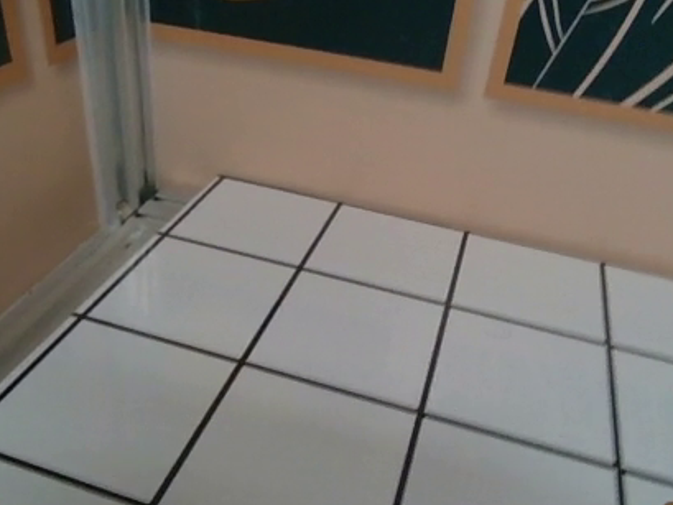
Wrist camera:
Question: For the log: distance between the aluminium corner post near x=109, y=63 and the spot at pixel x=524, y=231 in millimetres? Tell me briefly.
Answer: roughly 329 millimetres

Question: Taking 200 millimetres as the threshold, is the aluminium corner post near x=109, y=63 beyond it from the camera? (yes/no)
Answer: Yes.

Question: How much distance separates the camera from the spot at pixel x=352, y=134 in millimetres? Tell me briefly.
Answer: 489 millimetres.

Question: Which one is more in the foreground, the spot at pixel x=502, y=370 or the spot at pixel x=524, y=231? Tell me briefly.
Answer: The spot at pixel x=502, y=370 is closer to the camera.

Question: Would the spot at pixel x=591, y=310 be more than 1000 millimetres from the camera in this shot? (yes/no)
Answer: No.

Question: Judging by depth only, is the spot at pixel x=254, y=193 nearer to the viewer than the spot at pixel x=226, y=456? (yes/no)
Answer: No.

